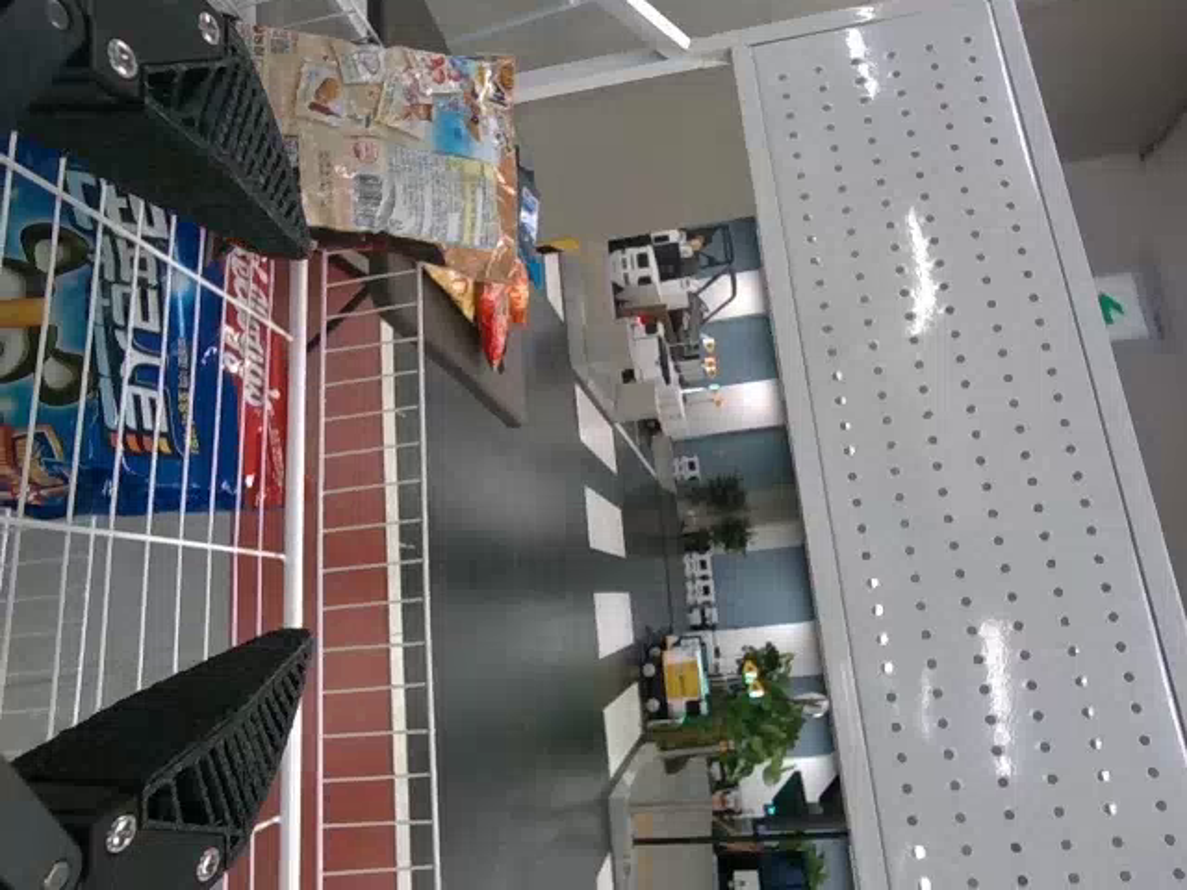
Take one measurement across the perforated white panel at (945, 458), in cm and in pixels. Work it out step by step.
Actual size ≈ 19.2 cm
Endpoints: (798, 480), (1134, 430)
Size in pixels = √((1134 − 798)² + (480 − 430)²) = 340 px
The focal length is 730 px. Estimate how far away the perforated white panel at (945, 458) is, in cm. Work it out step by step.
Depth = focal length × actual size / size in pixels = 730 × 19.2 / 340 = 41.2 cm
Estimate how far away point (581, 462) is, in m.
6.179
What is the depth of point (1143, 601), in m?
0.396
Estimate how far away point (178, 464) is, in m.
0.465
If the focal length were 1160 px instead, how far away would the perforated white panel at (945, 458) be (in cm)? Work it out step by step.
Depth = focal length × actual size / size in pixels = 1160 × 19.2 / 340 = 65.5 cm
